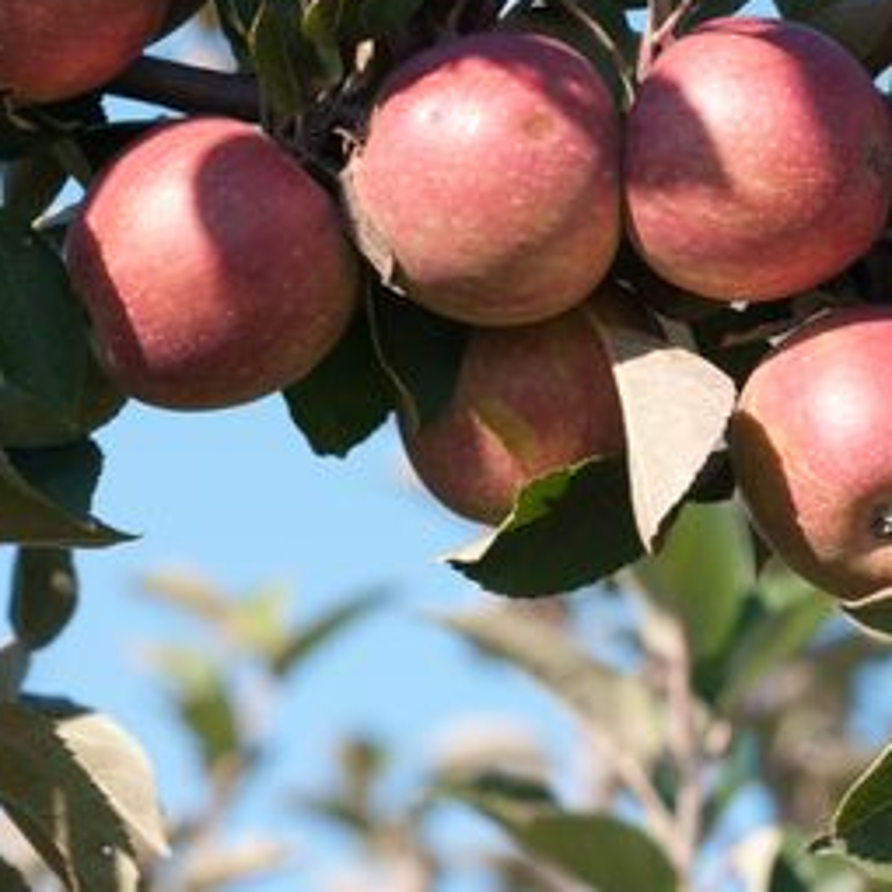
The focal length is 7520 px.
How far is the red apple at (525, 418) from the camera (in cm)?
190.2
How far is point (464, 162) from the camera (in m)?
1.87
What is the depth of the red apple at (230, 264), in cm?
187.0
